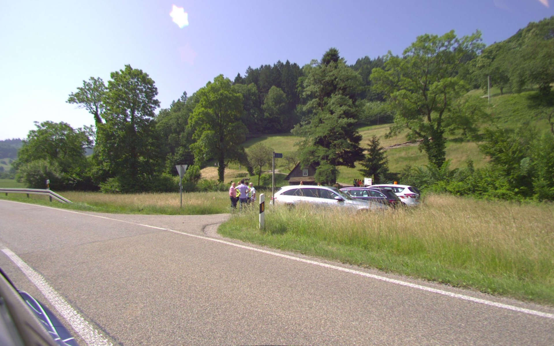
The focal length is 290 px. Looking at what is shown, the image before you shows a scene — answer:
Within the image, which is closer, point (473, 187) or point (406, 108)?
point (473, 187)

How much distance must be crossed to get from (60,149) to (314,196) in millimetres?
57662

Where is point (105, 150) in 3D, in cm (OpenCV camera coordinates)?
(-2358, -295, 4060)

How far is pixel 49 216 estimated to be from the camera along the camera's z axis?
10.5 metres

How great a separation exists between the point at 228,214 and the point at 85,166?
1803 inches

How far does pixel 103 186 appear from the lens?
140ft

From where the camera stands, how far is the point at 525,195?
22185mm

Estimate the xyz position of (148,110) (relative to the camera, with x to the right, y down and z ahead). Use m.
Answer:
(-19.41, -9.28, 44.92)

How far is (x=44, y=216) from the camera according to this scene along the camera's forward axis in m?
10.4

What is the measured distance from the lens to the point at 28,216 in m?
10.6

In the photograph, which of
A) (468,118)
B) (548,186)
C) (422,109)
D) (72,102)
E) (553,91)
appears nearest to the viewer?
(548,186)

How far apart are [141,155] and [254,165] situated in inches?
1224

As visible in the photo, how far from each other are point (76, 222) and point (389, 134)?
135 ft

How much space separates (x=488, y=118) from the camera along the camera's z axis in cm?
7171

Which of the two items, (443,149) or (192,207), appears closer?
(192,207)

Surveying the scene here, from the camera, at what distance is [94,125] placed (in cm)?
4690

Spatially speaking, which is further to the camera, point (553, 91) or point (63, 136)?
point (553, 91)

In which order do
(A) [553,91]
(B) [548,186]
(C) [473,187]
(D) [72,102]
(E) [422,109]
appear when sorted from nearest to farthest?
(B) [548,186], (C) [473,187], (E) [422,109], (D) [72,102], (A) [553,91]

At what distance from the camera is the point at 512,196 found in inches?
864

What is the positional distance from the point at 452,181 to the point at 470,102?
146 ft

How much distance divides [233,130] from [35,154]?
112 feet

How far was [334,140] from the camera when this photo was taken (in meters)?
43.1

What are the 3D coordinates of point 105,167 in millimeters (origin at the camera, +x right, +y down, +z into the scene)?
(-23785, -612, 40977)
